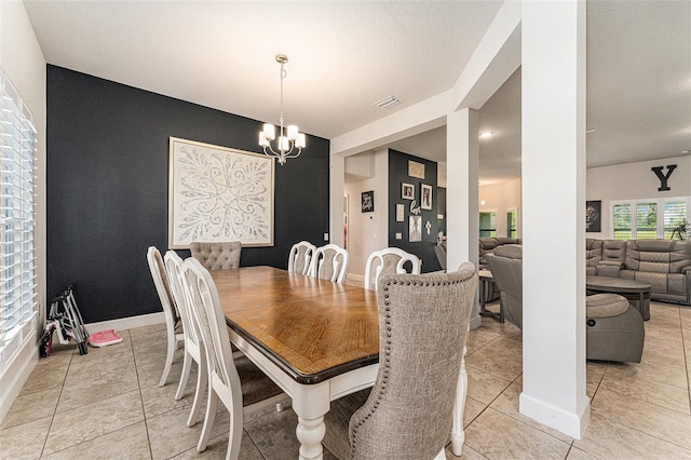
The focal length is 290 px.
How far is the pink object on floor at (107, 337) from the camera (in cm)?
286.3
